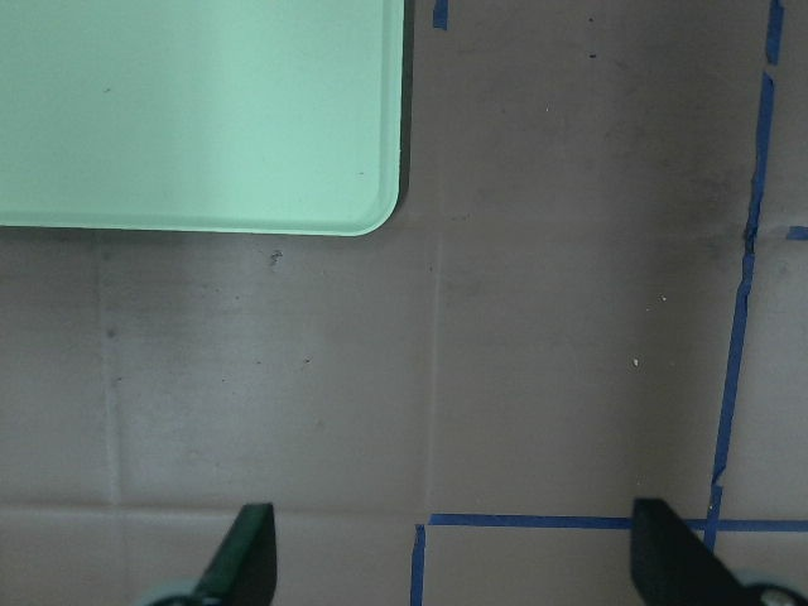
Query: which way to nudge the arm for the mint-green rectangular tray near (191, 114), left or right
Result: Left.
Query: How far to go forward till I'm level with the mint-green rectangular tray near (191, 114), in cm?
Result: Approximately 27.4 cm.
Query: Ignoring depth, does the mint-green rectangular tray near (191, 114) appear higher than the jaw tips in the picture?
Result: Yes.
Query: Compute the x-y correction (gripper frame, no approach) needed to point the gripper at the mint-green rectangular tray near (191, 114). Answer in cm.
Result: Left by 16.5 cm, up by 16.2 cm.
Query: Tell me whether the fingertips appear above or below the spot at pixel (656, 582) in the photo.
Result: Above.
